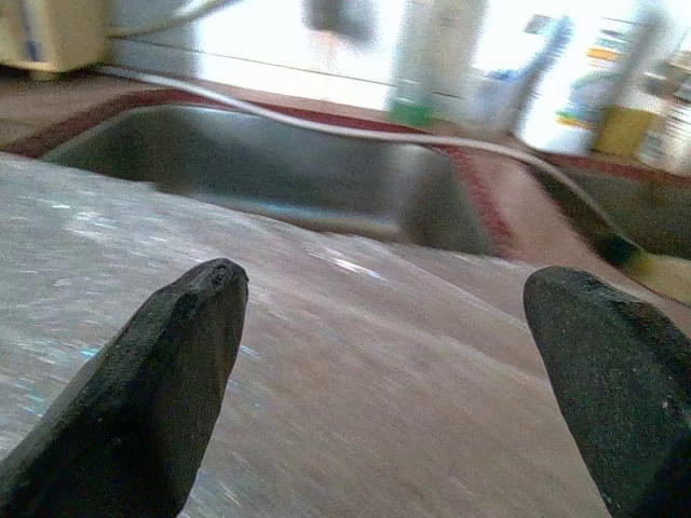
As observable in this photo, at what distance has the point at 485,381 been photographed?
178 mm

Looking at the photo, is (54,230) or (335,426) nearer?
(335,426)

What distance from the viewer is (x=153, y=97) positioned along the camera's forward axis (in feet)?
1.717

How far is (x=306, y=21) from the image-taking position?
558 millimetres

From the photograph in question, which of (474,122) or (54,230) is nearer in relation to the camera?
(54,230)

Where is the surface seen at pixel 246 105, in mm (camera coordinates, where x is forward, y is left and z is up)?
(534, 119, 180)

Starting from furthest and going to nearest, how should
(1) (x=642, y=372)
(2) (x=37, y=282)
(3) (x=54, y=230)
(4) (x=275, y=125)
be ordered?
(4) (x=275, y=125) > (3) (x=54, y=230) > (2) (x=37, y=282) > (1) (x=642, y=372)

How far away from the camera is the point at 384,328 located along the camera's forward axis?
0.622 feet

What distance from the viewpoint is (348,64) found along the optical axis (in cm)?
58.3

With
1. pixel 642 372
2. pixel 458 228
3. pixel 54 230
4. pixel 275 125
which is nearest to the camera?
pixel 642 372

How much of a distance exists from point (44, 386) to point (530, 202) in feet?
1.315

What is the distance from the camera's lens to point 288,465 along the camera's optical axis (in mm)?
146

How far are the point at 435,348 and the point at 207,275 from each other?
0.126 meters

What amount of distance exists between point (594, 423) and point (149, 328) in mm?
78

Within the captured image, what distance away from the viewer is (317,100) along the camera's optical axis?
0.602 metres

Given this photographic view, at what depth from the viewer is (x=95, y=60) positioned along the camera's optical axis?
522mm

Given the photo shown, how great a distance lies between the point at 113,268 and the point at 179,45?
0.490 metres

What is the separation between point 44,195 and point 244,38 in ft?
1.397

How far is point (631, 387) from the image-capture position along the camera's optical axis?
6.8 cm

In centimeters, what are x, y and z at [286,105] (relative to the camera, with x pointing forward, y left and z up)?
(56.0, 7.4, 18.8)

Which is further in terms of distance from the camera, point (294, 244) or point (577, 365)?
point (294, 244)

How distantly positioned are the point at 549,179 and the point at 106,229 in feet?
1.623

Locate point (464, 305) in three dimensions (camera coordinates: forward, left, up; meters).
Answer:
(0.217, -0.061, -0.028)
